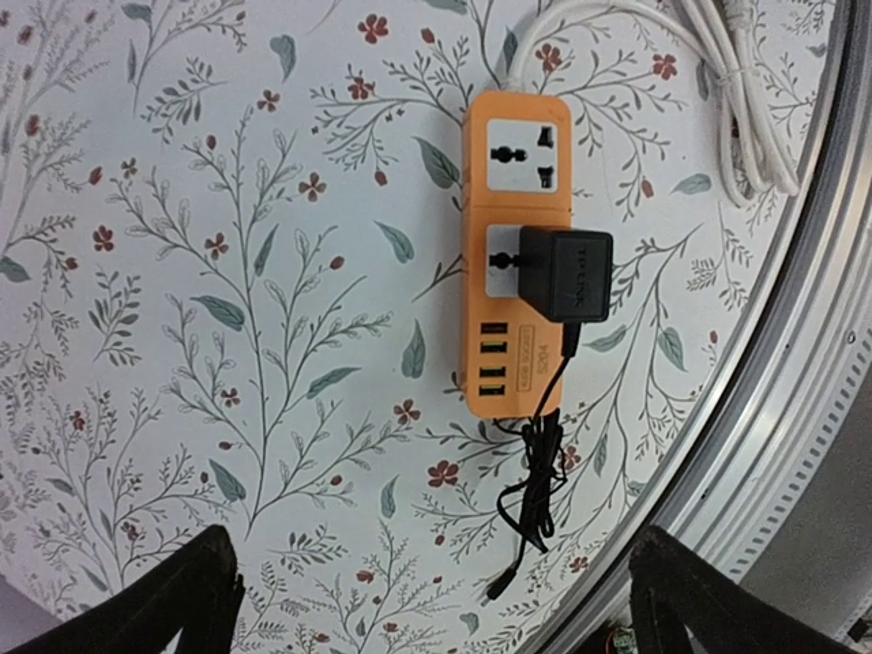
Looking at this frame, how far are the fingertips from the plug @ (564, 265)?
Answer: about 11.3 centimetres
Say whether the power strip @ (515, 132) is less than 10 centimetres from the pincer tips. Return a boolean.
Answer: false
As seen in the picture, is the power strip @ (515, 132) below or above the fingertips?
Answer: above
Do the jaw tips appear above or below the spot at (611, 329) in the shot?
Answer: below
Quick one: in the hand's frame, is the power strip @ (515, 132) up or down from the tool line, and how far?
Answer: up: 8.1 centimetres
